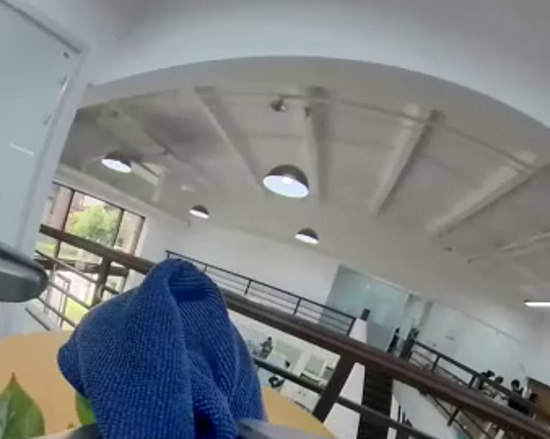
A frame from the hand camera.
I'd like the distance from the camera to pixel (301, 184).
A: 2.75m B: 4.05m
A: 2.75m

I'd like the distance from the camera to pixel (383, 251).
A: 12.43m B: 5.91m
B: 5.91m

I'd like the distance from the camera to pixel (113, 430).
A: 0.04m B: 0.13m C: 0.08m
A: 0.04m

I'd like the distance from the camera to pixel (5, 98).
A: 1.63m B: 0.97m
B: 0.97m

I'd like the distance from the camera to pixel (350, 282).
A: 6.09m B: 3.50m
A: 6.09m

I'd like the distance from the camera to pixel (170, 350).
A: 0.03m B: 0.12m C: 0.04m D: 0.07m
D: 0.07m

